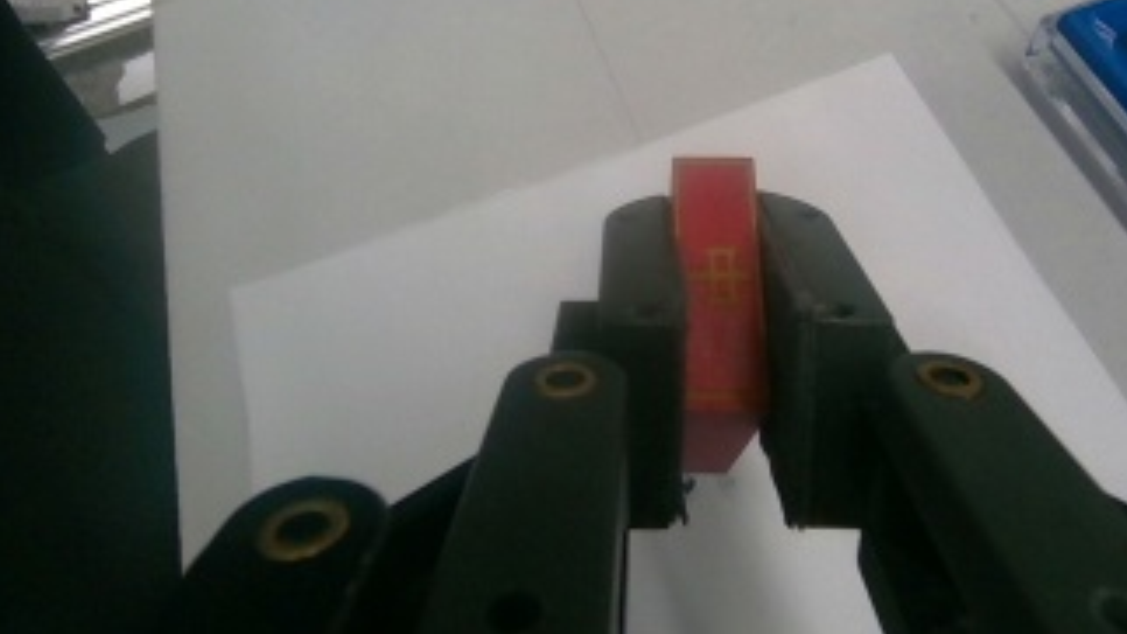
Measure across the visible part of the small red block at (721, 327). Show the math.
Real size ≈ 4.2 cm
Edges: (714, 157), (728, 469)
Size in the image = √((728 - 714)² + (469 - 157)²) = 312 px
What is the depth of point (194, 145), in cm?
18.1
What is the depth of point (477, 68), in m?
0.184
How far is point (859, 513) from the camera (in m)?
0.076
